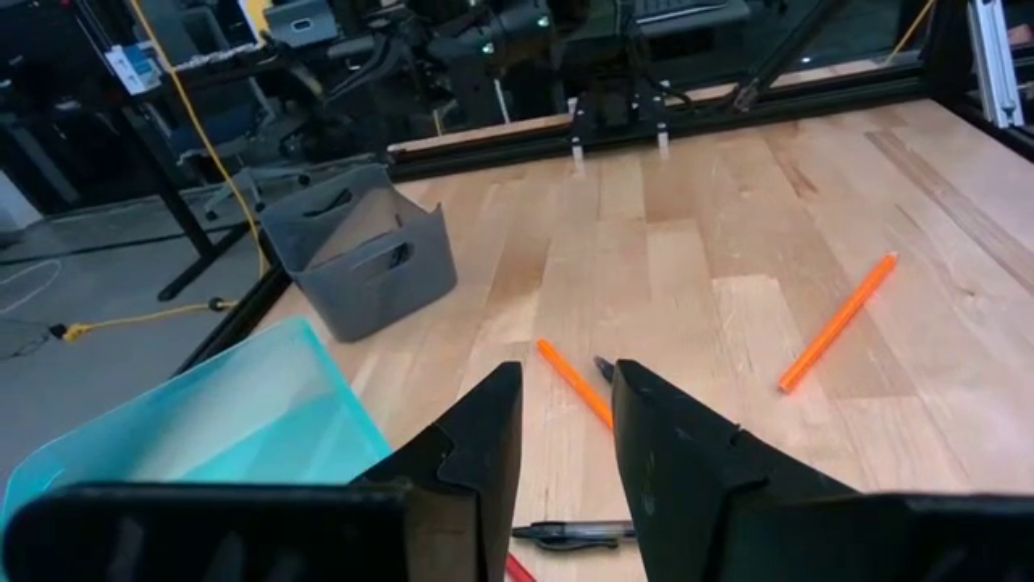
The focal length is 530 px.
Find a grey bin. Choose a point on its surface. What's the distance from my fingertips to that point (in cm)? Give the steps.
Where the fingertips would meet: at (570, 388), depth ≈ 11.0 cm
Grey bin: at (364, 280), depth ≈ 42.9 cm
Ahead = object depth - fingertip depth = 42.9 - 11.0 = 31.9 cm
Right of the fingertips ≈ -13.9 cm
Down from the fingertips ≈ -3.2 cm
Straight-line distance = √(ahead² + right² + down²) = √(31.9² + (-13.9)² + (-3.2)²) = 34.9 cm
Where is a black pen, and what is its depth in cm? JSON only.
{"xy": [561, 535], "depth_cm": 26.9}
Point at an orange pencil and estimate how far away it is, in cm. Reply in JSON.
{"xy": [787, 382], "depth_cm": 31.5}
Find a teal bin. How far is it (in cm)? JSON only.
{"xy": [256, 419], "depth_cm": 39.7}
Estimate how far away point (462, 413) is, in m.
0.080
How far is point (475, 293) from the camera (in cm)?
48.0
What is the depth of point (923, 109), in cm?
57.5
